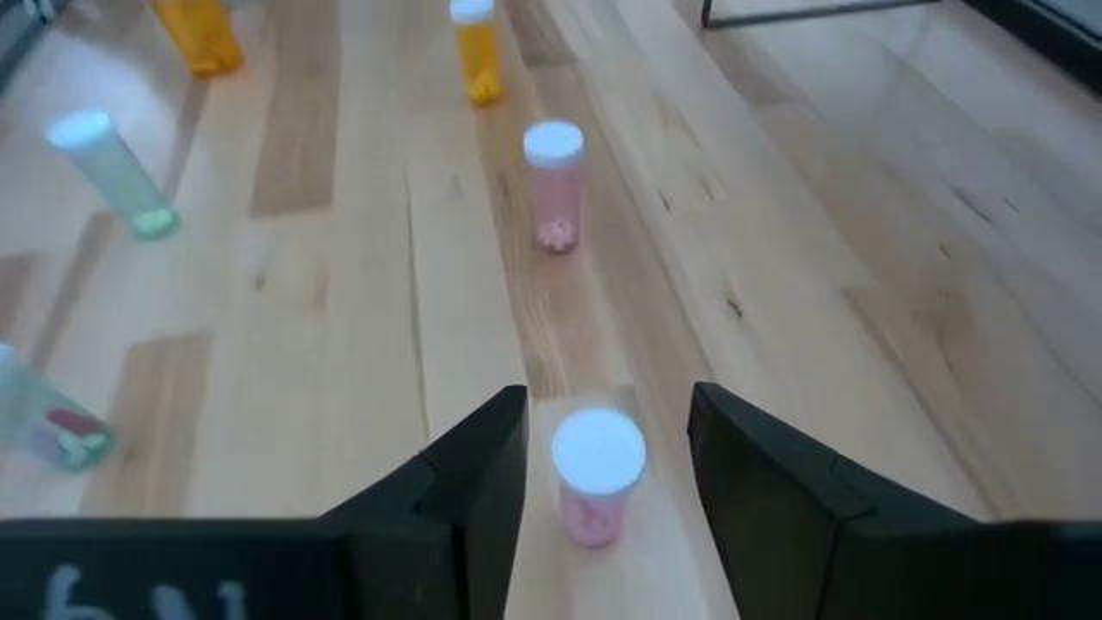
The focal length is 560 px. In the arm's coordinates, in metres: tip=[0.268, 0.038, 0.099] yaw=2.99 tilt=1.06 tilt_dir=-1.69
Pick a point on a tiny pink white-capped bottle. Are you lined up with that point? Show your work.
Tiny pink white-capped bottle: at (594, 474)
Where the gripper would land if it went straight down: (609, 570)
Gap right in the picture ≈ -0.003 m
Gap up in the picture ≈ 0.010 m
Picture right, in the arm's axes = (cos(yaw), sin(yaw)) = (cos(2.99), sin(2.99)) = (-0.989, 0.151)
Picture up, in the arm's axes = (-sin(yaw), cos(yaw)) = (-0.151, -0.989)
Move = gap right × picture right + gap up × picture up = -0.003 × (-0.989, 0.151) + 0.010 × (-0.151, -0.989) = (0.001, -0.010) m
New position = tip + move = (0.268, 0.038) + (0.001, -0.010) = (0.269, 0.028) m
Distance to move = √(0.001² + (-0.010)²) = 0.010 m
Lined up (within 0.02 m)? 0.010 < 0.02, so yes
